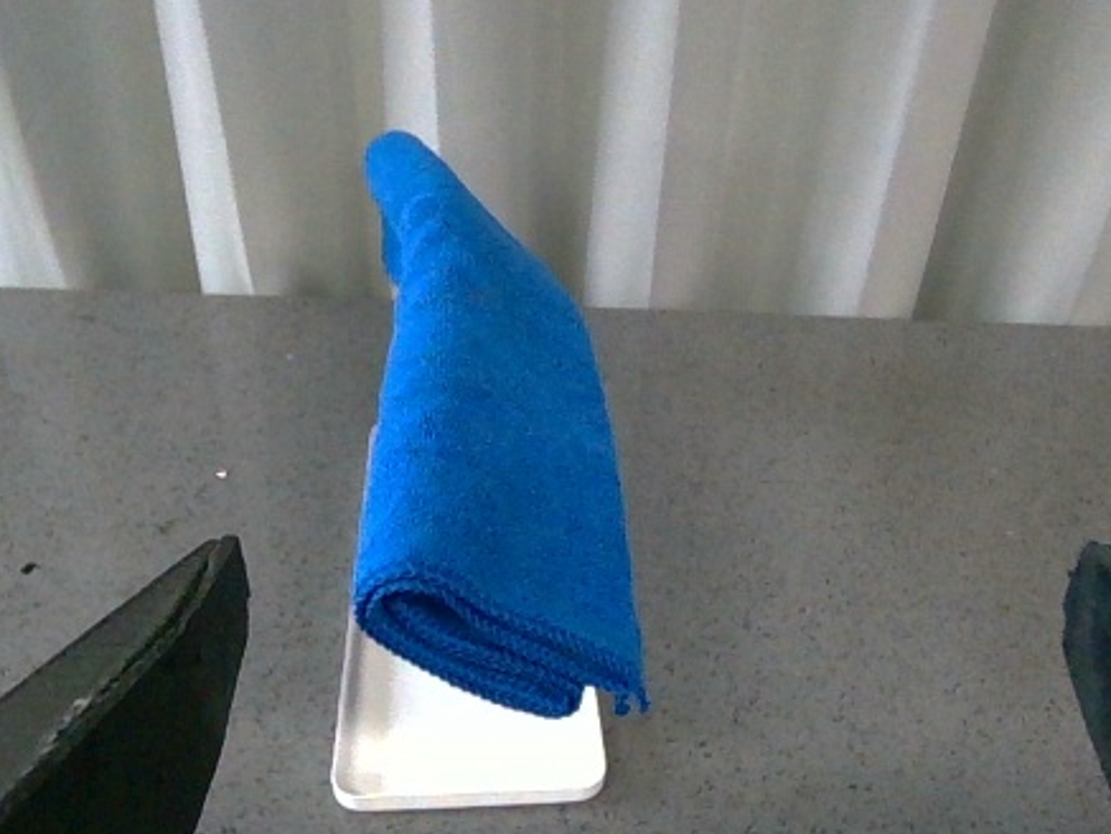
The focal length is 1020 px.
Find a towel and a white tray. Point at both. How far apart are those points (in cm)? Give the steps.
Towel: at (497, 433), depth ≈ 32.1 cm
White tray: at (479, 769), depth ≈ 39.5 cm
Difference in the image plane ≈ 13.6 cm
Depth difference = 39.5 - 32.1 = 7.4 cm
Total distance = sqrt(difference in the image plane^2 + depth difference^2) = sqrt(13.6^2 + 7.4^2) = 15.5 cm
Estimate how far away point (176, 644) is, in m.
0.083
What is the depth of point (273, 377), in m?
0.636
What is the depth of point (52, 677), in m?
0.076
